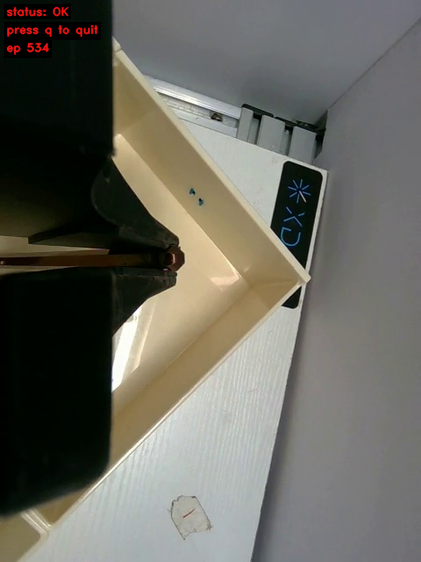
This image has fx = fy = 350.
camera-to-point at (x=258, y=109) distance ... 29.1 cm
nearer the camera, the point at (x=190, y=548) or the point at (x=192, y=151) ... the point at (x=192, y=151)
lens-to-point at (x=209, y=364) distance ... 17.4 cm
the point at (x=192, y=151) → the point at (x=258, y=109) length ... 14.7 cm
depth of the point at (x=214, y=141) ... 25.5 cm
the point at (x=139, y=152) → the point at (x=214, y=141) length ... 5.8 cm
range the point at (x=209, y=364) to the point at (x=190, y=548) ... 14.8 cm
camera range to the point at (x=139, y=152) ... 23.3 cm
